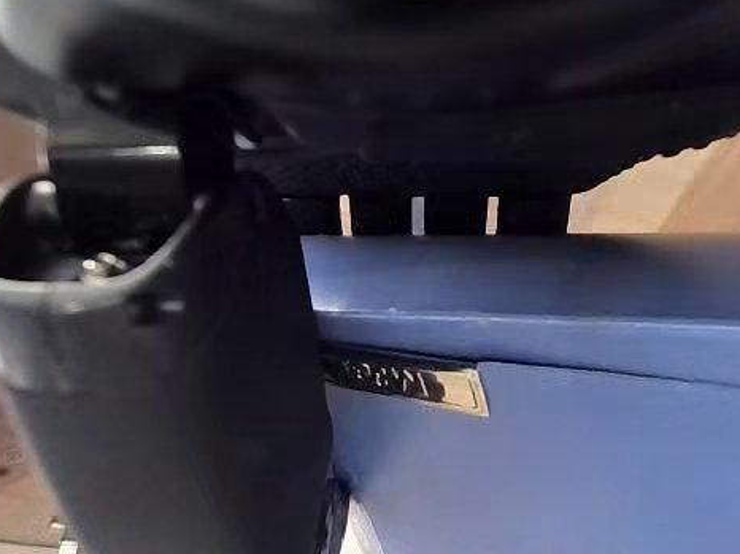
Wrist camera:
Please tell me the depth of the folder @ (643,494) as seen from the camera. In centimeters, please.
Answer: About 6.4 centimeters
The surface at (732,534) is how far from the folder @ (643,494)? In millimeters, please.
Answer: About 11 millimeters
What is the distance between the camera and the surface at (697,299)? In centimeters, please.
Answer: About 5.6 centimeters
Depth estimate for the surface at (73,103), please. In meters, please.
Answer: About 0.051 meters
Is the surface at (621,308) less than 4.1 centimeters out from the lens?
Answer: Nope
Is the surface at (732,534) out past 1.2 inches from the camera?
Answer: Yep
